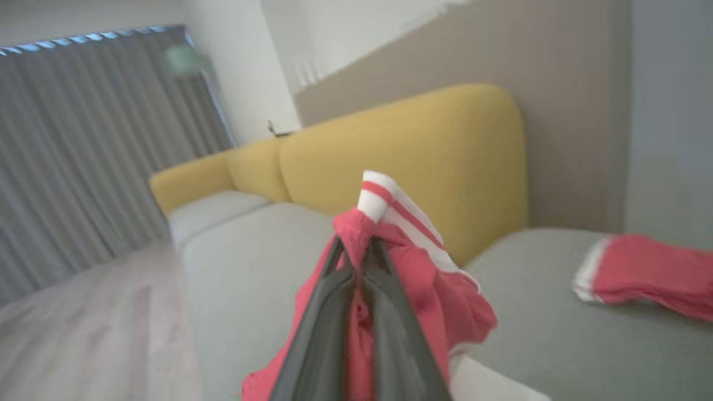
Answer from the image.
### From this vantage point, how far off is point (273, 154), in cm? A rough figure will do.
153 cm.

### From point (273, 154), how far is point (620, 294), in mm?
1509 mm.

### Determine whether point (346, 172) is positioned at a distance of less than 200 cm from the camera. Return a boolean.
True

